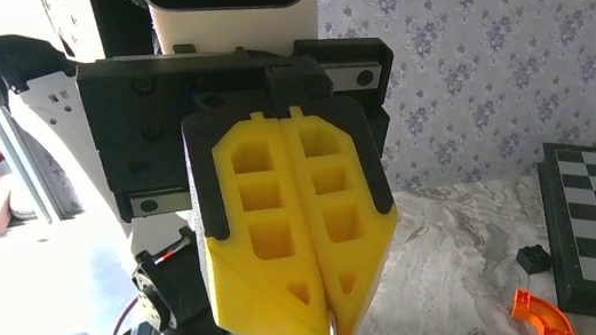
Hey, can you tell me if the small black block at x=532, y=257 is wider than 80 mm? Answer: no
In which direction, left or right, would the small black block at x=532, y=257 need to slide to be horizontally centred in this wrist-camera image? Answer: left
